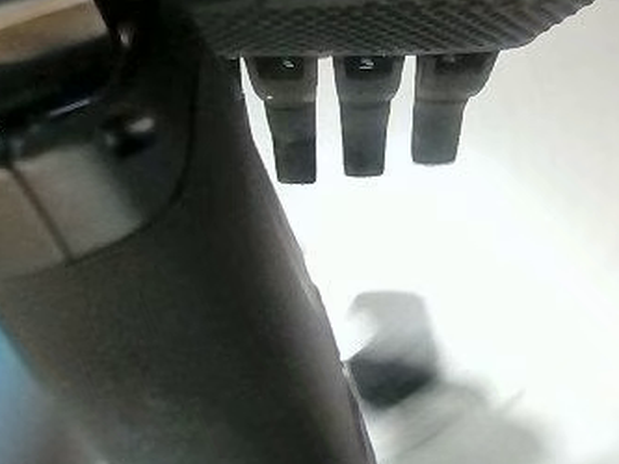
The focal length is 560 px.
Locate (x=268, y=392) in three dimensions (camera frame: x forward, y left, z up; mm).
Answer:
(70, 5, -21)

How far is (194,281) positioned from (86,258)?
0.43 inches

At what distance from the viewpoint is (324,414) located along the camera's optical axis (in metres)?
0.08

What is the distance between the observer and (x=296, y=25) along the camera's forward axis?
66 mm

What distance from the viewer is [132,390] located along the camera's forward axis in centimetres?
6.6

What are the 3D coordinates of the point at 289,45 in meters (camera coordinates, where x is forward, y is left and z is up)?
(0.073, 0.003, 0.023)

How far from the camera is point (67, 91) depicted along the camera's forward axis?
5.1 cm

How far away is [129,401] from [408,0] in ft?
0.18

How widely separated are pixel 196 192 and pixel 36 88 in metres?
0.02

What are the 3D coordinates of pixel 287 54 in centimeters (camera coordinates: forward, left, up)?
(8.1, 0.3, 2.5)

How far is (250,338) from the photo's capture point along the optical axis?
66 millimetres

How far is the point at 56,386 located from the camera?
0.221ft

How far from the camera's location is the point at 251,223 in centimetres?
6.4

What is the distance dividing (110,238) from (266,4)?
0.03 m

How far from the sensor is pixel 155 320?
0.06 meters

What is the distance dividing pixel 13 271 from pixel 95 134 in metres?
0.02

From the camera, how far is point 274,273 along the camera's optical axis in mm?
67
